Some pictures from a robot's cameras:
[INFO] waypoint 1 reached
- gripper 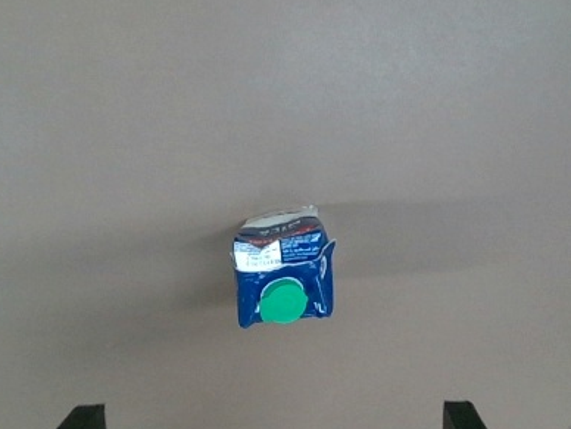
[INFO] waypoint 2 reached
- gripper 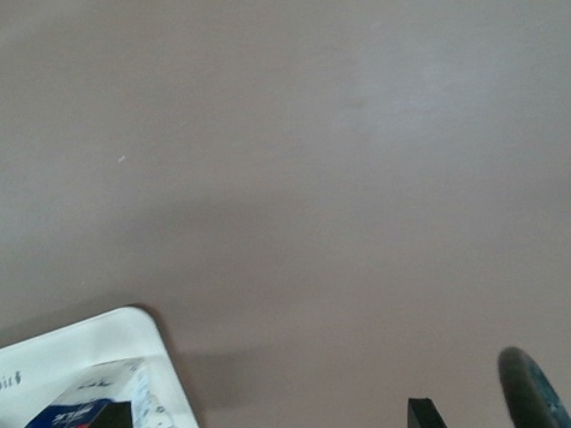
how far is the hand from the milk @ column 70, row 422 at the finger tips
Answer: 35.7 cm.
